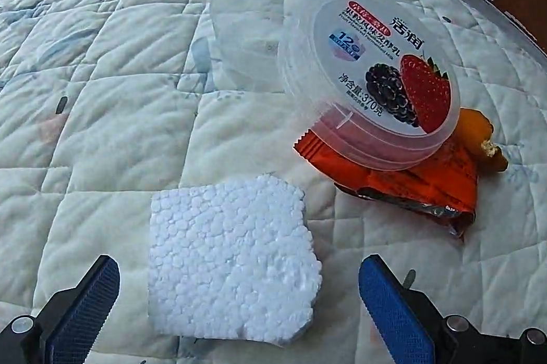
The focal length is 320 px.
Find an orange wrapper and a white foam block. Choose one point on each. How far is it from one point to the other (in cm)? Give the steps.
Orange wrapper: pixel (418, 182), depth ≈ 12.5 cm
White foam block: pixel (233, 259), depth ≈ 11.3 cm
Difference across the image ≈ 8.6 cm
Depth difference = 12.5 − 11.3 = 1.2 cm
Straight-line distance = √(difference across the image² + depth difference²) = √(8.6² + 1.2²) = 8.7 cm
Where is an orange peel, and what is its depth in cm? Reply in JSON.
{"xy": [478, 135], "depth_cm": 13.5}
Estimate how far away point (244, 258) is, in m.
0.113
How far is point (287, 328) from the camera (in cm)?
10.1
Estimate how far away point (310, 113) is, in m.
0.124
